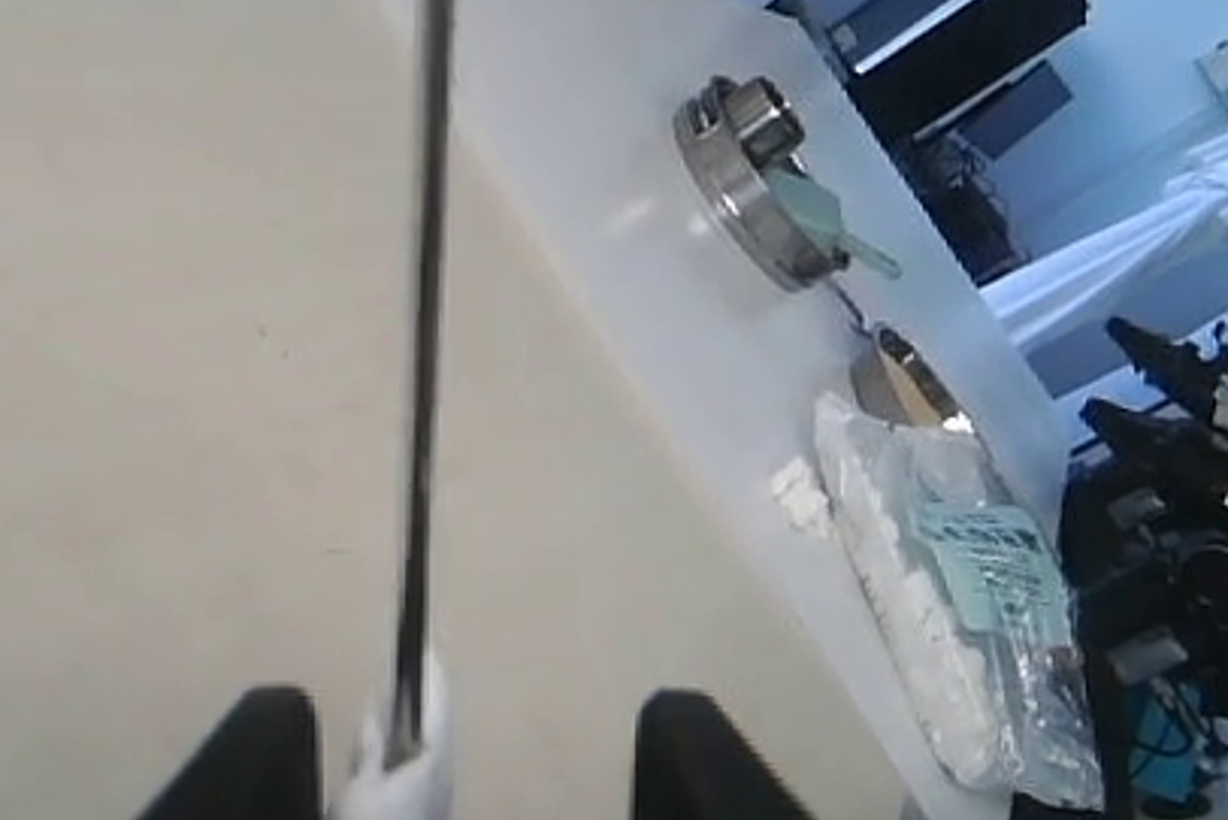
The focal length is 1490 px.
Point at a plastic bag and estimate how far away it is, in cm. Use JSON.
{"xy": [960, 570], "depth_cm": 99.0}
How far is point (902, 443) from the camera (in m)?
1.067
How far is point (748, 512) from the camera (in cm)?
91.0
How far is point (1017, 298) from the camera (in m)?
3.558
